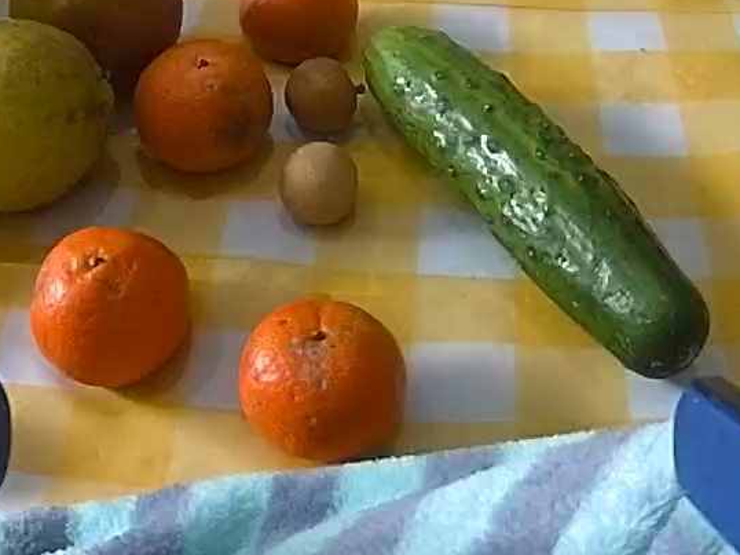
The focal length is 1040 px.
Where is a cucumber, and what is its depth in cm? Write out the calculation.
Position in the image: (548, 201)
Edges: (494, 236), (581, 149)
Apparent span = sqrt((581 - 494)^2 + (236 - 149)^2) = 123 px
Actual span ≈ 3.6 cm
Distance = focal length * actual span / apparent span = 1040 * 3.6 / 123 = 30.4 cm
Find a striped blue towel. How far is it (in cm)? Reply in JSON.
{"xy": [578, 544], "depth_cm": 15.1}
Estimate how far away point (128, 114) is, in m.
0.371
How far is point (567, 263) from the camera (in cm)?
28.3
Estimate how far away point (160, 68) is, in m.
0.340
